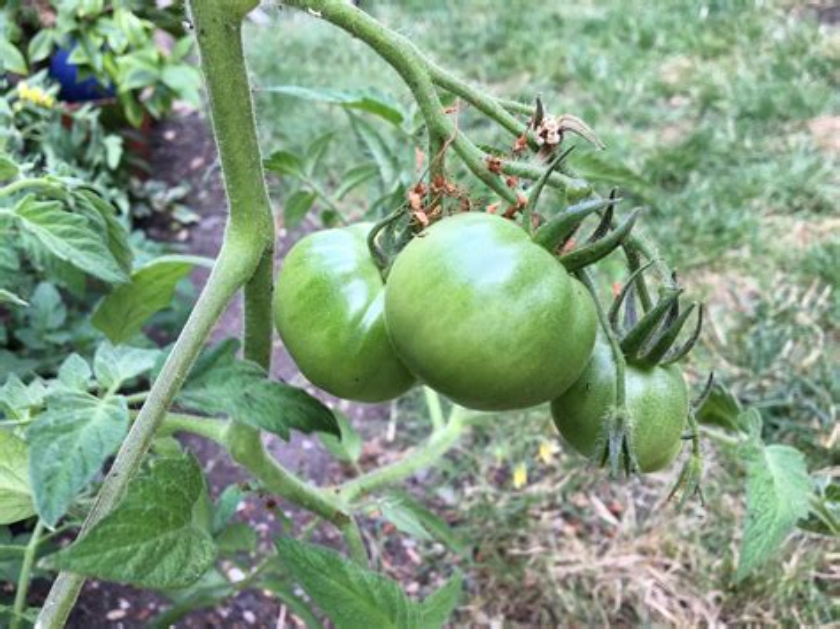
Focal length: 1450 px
Between the serrated leaf at (149,532) and the tomato cluster at (470,330), the distance is 0.127 metres.
In camera coordinates, the serrated leaf at (149,532) has a depth of 0.478 metres.
From the lens, the green tomato at (488,314) is about 0.449 metres away.
Of the tomato cluster and the spot at (124,300), the more remote from the camera is the spot at (124,300).
The distance between the lens and the spot at (440,261) is 0.456 metres.
Taking depth into account, the spot at (436,179) and the green tomato at (488,314) are 0.073 metres apart.
The real-world distance between the spot at (124,300) and the spot at (298,289) is approximately 0.148 metres.
The camera is separated from the spot at (298,289) by 0.517 metres.
